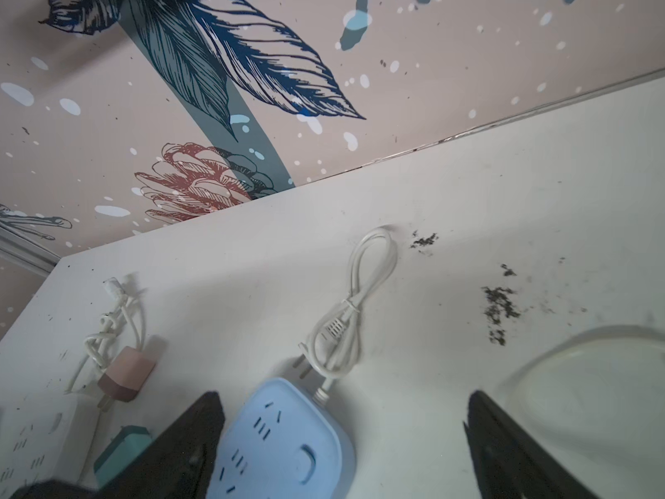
Please tell me the depth of the plug @ column 326, row 341 as seen from the camera. (in cm) Round it.
27 centimetres
Please tell me the depth of the pink adapter @ column 125, row 375 as seen from the camera. (in cm) Round it.
32 centimetres
Please tell me the depth of the spot at column 400, row 482 as seen from the camera. (in cm) Round it.
19 centimetres
Please tell me the depth of the teal adapter @ column 121, row 449 as seen from the camera. (in cm) Round it.
27 centimetres
Please tell me the depth of the block @ column 287, row 441 as seen from the camera. (in cm) Round it.
22 centimetres
Please tell me the depth of the spot at column 235, row 161 as seen from the camera. (in cm) Round it.
45 centimetres
How far does the spot at column 22, row 395 lie from the point of view of this shot? (in cm) Round it.
43 centimetres
